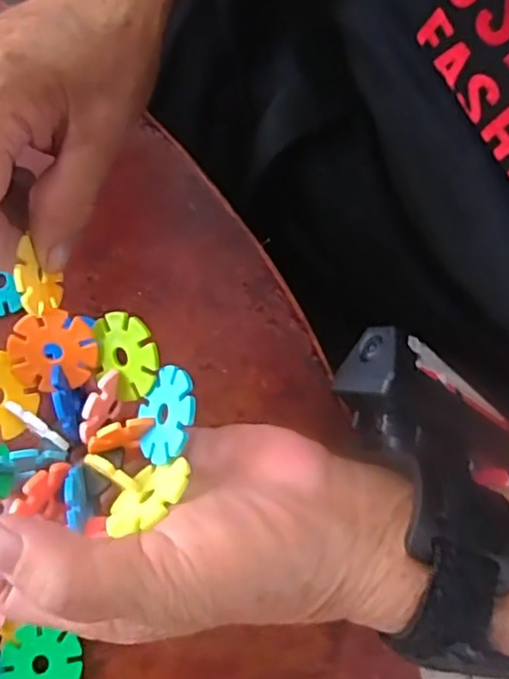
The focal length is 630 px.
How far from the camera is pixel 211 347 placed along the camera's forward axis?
28.6 centimetres

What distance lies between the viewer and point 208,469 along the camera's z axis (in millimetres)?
231

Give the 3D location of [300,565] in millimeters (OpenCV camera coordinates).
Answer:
(12, 63, 191)

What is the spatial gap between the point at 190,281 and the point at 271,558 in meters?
0.138

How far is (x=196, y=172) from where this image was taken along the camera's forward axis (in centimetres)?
29.3

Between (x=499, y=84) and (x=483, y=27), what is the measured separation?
1.8 cm

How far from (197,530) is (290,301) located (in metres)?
0.132

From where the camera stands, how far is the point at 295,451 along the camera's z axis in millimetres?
220

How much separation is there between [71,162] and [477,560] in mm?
178

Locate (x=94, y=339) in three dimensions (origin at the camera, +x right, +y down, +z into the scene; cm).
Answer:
(-5.9, -0.1, 22.9)

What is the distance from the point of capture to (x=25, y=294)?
0.216m

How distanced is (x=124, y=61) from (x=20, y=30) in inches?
1.37

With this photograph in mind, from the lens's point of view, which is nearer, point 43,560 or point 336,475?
point 43,560

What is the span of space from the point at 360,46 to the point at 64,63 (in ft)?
0.417

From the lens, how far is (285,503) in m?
0.199

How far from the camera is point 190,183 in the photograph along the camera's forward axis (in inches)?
11.55

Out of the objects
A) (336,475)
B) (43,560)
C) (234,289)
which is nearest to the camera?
(43,560)

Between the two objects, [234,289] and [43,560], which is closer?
[43,560]

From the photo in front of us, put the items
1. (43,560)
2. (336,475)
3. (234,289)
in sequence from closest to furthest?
(43,560)
(336,475)
(234,289)

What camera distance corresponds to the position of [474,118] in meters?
0.211

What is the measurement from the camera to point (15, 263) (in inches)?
8.35

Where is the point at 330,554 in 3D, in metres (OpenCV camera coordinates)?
(0.021, 0.061, 0.196)
